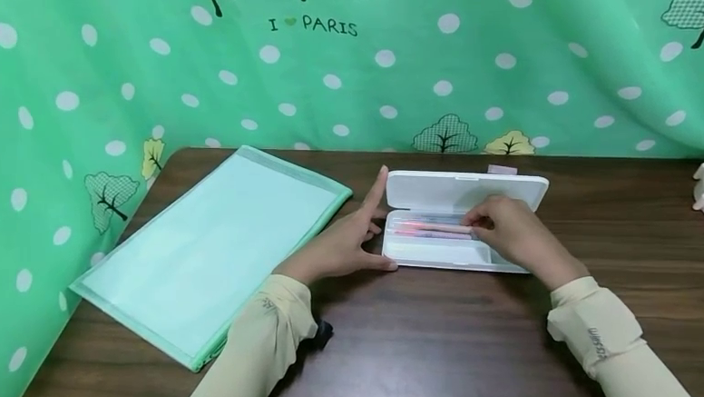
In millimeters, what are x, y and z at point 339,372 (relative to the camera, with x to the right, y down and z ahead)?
(-13, 213, 479)

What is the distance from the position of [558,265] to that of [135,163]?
23.87 inches

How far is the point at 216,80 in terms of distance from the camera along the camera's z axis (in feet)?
2.056

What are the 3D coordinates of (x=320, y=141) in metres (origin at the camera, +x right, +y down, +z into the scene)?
(-0.052, -0.106, 0.712)

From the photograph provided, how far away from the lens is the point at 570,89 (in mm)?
546

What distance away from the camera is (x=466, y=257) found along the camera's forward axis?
54.4 centimetres

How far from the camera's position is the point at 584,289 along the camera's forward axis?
0.398 m

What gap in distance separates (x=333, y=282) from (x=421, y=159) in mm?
271

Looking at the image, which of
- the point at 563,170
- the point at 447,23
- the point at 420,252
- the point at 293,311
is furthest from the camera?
the point at 563,170

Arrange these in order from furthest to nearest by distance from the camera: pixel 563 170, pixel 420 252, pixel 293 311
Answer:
pixel 563 170 → pixel 420 252 → pixel 293 311

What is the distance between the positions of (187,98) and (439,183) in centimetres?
41.2

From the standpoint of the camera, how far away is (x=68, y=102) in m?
0.531

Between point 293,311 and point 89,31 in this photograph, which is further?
point 89,31

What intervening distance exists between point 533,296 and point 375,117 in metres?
0.355

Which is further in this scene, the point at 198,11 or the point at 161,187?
the point at 161,187

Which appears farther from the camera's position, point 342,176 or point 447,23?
point 342,176

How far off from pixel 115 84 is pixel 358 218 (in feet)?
1.285

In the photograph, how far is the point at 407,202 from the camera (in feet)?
1.943

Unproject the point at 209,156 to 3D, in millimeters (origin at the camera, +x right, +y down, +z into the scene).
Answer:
(-244, -81, 741)

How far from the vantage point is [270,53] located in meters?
0.565

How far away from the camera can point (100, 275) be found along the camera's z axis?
59.3 cm

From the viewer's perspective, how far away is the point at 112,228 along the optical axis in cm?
67.6

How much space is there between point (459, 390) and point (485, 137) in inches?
15.75
